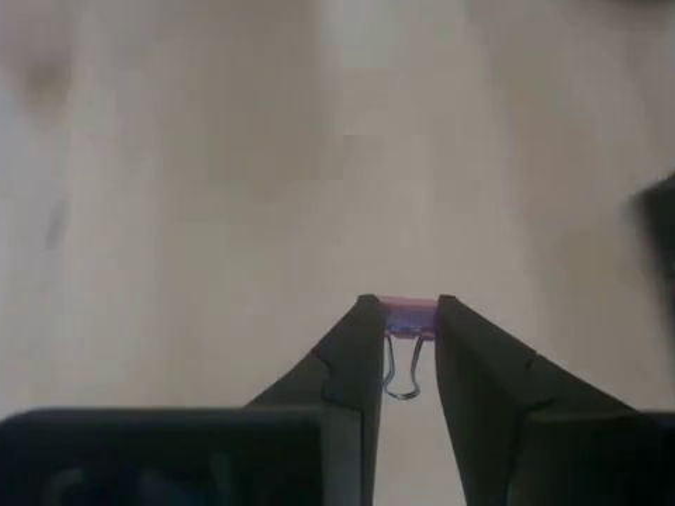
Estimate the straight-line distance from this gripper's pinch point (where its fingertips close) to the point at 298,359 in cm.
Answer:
11.6

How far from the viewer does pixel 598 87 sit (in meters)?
0.27

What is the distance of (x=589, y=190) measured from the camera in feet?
0.82

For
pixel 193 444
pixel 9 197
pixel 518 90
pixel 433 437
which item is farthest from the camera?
pixel 518 90

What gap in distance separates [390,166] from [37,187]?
0.18 m

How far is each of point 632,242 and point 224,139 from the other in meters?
0.23

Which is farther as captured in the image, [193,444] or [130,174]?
[130,174]

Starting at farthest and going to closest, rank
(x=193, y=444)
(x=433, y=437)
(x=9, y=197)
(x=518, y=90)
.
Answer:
(x=518, y=90)
(x=9, y=197)
(x=433, y=437)
(x=193, y=444)

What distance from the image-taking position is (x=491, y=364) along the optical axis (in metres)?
0.07

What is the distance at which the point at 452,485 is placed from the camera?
19.9 cm

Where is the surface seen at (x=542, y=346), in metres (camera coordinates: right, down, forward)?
(0.102, 0.046, 0.220)

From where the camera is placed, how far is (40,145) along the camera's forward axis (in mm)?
244

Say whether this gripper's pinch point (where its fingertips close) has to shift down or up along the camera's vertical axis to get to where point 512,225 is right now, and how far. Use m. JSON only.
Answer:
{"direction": "up", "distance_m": 0.034}

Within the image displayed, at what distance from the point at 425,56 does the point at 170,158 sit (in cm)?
15.9

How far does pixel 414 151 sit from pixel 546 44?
0.399ft

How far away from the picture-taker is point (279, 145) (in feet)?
0.82

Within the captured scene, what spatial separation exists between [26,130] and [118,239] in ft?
0.27

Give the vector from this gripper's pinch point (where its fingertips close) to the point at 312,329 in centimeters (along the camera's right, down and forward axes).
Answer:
(-2.9, 1.8, 11.0)

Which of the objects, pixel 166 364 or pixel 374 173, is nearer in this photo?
pixel 166 364

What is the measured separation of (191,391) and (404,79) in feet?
0.67

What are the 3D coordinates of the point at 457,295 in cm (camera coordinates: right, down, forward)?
(6.1, 2.2, 22.6)

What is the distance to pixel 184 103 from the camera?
10.05 inches

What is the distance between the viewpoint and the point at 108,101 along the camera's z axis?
9.98 inches

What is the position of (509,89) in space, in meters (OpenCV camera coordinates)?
(0.104, -0.099, 0.268)

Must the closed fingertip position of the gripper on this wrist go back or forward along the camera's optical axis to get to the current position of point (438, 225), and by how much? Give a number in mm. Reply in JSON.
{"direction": "forward", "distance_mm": 130}

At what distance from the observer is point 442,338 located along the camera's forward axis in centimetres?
9.2

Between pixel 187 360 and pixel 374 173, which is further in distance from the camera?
pixel 374 173
